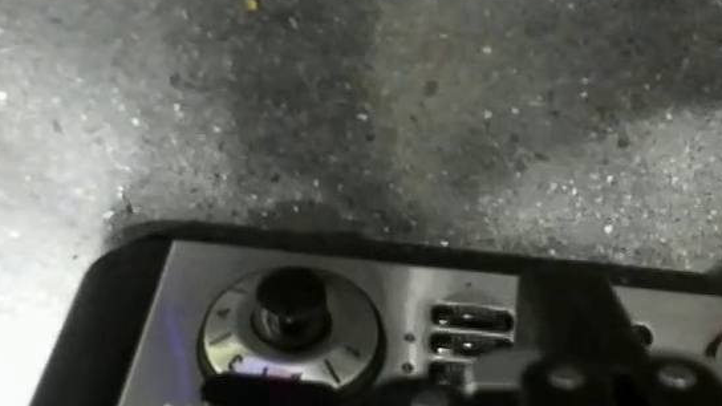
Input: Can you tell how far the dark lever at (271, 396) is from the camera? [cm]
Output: 23.2 cm
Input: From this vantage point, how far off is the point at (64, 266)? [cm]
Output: 32.6 cm
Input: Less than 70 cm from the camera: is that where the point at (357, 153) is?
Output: yes
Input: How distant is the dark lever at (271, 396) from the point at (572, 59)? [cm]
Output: 11.6 cm
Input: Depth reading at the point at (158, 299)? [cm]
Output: 27.6 cm
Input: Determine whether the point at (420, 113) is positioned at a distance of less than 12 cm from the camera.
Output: no
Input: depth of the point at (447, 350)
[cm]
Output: 27.0 cm
